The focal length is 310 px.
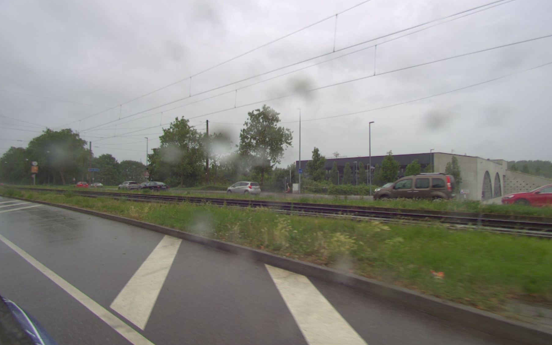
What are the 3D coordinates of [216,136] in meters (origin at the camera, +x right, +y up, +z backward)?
(-9.04, 5.26, -46.41)

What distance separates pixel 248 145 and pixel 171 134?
70.6ft

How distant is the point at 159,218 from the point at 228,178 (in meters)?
54.6

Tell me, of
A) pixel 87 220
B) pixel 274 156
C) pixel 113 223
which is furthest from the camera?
pixel 274 156

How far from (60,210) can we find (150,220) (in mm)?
8671

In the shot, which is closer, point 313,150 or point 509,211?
point 509,211

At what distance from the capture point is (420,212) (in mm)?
12476

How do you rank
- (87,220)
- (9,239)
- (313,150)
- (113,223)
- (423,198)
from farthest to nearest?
(313,150) → (423,198) → (87,220) → (113,223) → (9,239)

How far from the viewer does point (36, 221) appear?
10798 mm

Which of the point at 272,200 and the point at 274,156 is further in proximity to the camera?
the point at 274,156

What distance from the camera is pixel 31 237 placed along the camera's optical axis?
7.86 meters

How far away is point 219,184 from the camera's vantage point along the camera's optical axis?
52790 millimetres

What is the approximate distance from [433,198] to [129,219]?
14110mm

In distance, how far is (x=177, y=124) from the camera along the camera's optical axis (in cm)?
5688

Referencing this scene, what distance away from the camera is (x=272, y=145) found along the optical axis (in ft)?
129

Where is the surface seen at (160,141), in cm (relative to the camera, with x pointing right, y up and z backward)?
(-2124, 553, -5636)

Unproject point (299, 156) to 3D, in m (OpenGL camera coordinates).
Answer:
(2.83, 1.94, -37.34)

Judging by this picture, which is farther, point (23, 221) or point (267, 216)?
point (23, 221)

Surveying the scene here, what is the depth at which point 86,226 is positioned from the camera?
9459 millimetres

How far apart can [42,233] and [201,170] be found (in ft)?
173

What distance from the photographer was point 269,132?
38.9 meters

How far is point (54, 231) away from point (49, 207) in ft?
32.7

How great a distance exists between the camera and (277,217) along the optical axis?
776cm
